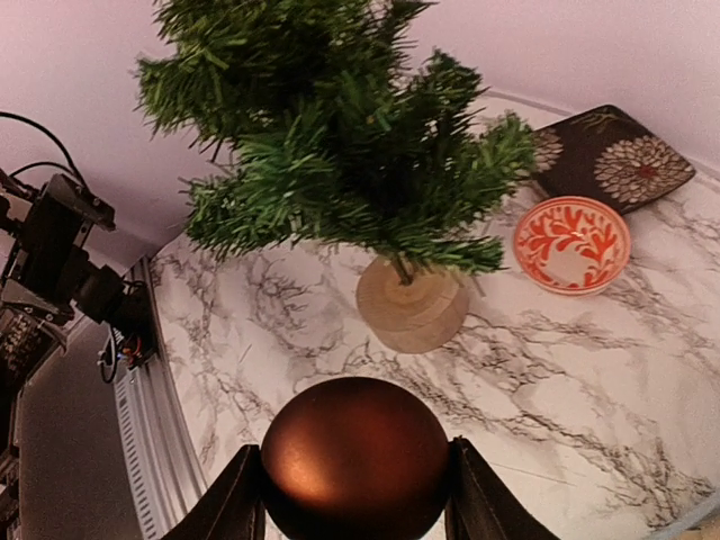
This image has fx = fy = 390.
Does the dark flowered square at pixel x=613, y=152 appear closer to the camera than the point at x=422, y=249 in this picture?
No
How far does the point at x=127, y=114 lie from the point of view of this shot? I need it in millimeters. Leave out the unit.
633
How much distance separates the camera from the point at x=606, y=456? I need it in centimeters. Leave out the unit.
24.1
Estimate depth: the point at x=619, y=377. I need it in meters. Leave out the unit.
0.275
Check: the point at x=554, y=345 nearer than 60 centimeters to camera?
Yes
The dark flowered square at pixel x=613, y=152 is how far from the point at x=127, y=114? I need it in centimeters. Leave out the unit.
82.6
